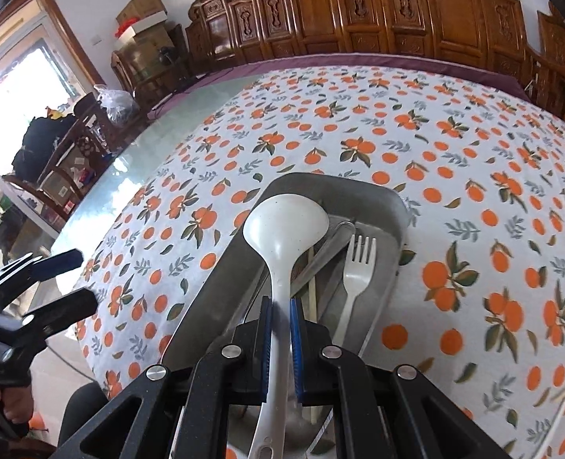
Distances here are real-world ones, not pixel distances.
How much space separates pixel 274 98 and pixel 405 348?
50.8 centimetres

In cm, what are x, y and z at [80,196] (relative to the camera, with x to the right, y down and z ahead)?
(-101.5, -18.8, 90.3)

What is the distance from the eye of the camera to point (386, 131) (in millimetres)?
303

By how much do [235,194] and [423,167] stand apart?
23.7 centimetres

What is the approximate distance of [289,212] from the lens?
0.500 feet

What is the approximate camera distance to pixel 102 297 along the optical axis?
282mm

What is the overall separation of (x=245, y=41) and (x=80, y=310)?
1664 millimetres

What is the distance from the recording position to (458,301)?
154mm

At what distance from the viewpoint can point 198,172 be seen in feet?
1.24

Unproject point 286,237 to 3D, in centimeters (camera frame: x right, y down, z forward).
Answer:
(0.2, 0.5, 14.1)

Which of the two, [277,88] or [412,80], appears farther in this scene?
[277,88]

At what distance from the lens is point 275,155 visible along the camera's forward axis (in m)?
0.34

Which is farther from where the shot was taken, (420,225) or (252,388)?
(420,225)

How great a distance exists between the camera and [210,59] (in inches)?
55.98

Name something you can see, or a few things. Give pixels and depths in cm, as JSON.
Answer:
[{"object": "rectangular metal tray", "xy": [384, 212], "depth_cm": 19.0}, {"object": "white plastic fork", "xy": [355, 271], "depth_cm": 19.0}, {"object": "white ladle", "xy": [286, 226], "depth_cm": 14.6}]

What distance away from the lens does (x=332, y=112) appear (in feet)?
1.21

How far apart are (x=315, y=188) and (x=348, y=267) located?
0.08 meters

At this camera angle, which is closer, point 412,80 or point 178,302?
point 178,302
